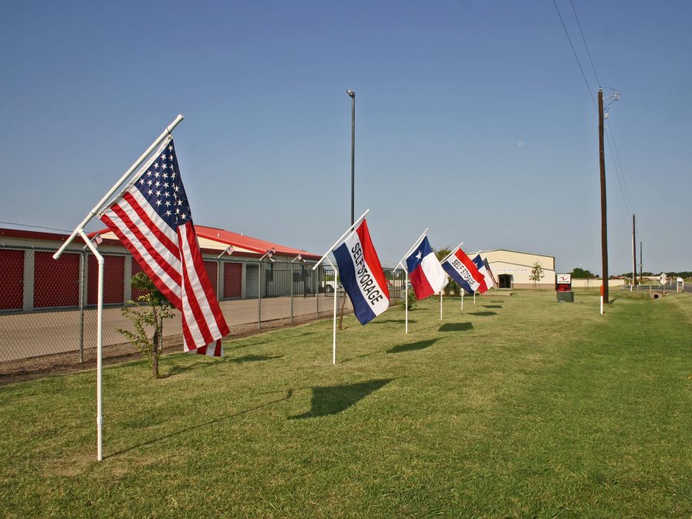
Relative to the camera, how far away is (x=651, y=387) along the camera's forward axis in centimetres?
778

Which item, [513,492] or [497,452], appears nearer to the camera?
[513,492]

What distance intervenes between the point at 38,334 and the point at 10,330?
173cm

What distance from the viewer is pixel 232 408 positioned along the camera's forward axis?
6.45 metres

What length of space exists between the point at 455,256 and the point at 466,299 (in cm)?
1776

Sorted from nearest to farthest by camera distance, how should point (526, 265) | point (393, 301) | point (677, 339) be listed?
point (677, 339), point (393, 301), point (526, 265)

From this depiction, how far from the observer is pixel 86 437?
17.6 feet

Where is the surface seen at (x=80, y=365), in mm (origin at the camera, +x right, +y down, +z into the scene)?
(-4747, 1908, 9555)

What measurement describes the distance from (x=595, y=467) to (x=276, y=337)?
10.00m

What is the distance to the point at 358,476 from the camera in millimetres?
4299

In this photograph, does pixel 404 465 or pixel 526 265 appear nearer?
pixel 404 465

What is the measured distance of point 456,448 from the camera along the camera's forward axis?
4.97 m

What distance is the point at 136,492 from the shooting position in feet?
13.2

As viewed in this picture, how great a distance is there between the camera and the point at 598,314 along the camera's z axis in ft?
76.2

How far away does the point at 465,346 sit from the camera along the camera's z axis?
12.1m

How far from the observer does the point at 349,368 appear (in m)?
9.16

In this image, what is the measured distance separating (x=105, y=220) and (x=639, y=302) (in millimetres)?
36174

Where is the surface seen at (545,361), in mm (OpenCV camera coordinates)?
(3892, 1984, 10193)

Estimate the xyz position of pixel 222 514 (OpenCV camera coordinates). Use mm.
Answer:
(-845, 1749, 3643)

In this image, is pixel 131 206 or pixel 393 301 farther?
pixel 393 301

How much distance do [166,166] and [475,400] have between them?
471cm

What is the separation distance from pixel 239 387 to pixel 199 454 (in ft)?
9.07

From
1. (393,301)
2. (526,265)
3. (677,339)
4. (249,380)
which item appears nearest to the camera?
(249,380)
